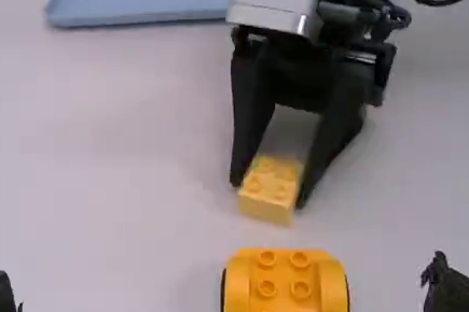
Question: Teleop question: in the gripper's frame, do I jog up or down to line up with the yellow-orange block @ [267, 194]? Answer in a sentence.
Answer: Go down.

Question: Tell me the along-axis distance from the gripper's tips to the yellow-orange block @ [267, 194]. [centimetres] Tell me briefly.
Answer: Approx. 14.1 cm.

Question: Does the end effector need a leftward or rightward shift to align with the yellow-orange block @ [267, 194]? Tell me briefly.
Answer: Should be right.

